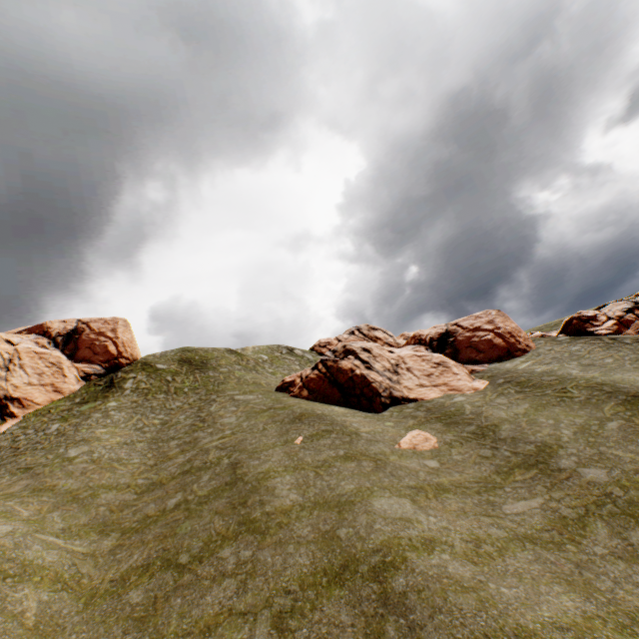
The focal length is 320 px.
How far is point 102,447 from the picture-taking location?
22703mm

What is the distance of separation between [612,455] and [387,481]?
9.79m

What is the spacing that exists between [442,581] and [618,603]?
455 cm

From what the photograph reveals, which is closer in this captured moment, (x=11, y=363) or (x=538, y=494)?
(x=538, y=494)

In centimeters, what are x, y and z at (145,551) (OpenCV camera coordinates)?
(-703, 936, 1288)

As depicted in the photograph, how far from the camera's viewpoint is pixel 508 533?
11398mm

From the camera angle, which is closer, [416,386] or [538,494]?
[538,494]

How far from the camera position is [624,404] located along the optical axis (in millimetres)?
17172

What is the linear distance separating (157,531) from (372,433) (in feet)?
40.4

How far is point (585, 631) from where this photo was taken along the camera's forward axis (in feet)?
25.4

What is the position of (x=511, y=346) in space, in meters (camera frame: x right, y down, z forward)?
(17.92, 2.56, 29.78)

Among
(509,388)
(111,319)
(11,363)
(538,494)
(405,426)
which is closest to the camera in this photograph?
(538,494)

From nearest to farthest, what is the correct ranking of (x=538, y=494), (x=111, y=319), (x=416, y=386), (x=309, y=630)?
(x=309, y=630), (x=538, y=494), (x=416, y=386), (x=111, y=319)

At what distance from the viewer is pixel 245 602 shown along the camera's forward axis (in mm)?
9820

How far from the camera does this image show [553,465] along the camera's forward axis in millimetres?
14312

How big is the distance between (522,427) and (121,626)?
19.4 metres

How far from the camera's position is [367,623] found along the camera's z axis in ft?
28.1

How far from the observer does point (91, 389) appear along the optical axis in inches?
1387

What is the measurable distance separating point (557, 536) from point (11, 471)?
29.2 metres

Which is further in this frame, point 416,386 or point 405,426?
point 416,386

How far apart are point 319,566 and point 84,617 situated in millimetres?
7710

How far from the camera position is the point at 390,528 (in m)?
11.4

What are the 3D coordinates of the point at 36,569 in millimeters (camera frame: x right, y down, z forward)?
(-10299, 9100, 11625)
